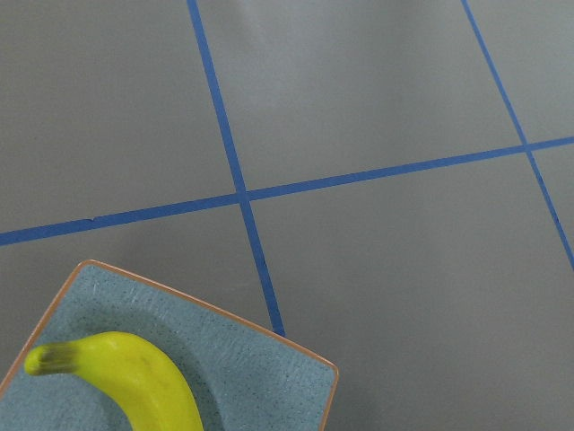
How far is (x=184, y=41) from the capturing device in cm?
42.5

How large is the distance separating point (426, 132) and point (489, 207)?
119mm

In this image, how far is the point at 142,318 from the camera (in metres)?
0.29

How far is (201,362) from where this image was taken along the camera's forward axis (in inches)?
11.69

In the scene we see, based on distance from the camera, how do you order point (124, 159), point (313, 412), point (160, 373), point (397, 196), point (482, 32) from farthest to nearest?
point (482, 32) → point (397, 196) → point (124, 159) → point (313, 412) → point (160, 373)

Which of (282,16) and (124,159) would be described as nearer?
(124,159)

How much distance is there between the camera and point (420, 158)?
48.9 centimetres

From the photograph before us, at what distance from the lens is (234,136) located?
1.364ft

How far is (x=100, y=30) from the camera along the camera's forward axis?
398mm

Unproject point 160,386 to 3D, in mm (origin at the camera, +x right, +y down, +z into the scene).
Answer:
(-78, 104, 255)

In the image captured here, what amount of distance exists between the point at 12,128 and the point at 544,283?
0.58 meters

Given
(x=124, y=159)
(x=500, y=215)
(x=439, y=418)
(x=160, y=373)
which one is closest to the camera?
(x=160, y=373)

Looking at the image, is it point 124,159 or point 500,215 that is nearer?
point 124,159

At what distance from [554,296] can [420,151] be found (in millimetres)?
241

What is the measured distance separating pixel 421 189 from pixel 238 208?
0.713ft

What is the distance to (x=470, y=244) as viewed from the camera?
48.0 cm

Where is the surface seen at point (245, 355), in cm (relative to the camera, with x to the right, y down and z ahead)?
(-3.1, 10.2, 30.8)

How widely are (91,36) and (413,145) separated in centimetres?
35.9

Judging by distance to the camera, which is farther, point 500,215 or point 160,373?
point 500,215

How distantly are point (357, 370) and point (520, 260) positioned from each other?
0.26 meters

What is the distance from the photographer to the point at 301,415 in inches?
12.13

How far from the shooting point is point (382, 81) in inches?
19.76

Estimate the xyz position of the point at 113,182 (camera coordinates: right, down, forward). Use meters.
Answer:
(-0.152, -0.030, 0.365)
